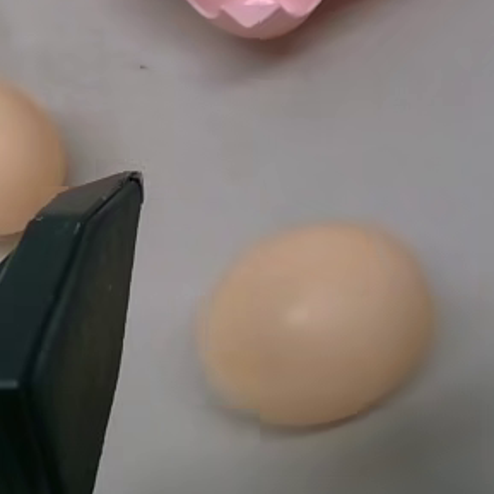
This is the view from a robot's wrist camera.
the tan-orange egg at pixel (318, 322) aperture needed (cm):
5
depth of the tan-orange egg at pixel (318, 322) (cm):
13
